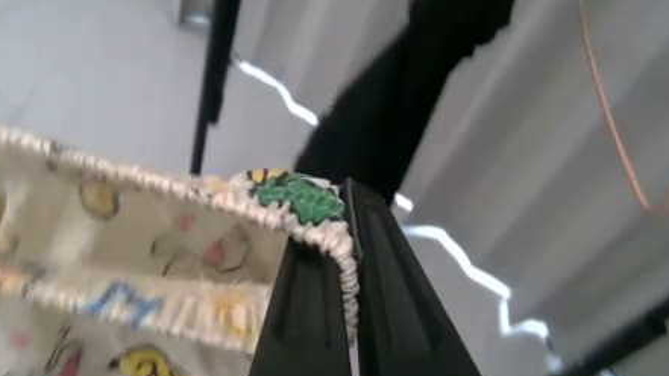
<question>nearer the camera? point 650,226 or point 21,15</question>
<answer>Of point 650,226 and point 21,15, the one in front from the camera's view is point 650,226.</answer>
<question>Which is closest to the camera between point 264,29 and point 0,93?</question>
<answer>When point 264,29 and point 0,93 are compared by distance to the camera, the closer is point 0,93.</answer>
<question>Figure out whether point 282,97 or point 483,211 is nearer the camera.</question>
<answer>Depth-wise, of point 483,211 and point 282,97, the nearer is point 483,211.</answer>
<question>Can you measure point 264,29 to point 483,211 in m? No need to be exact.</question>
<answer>The distance separating point 264,29 and point 483,211 is roughly 1.0 m.</answer>
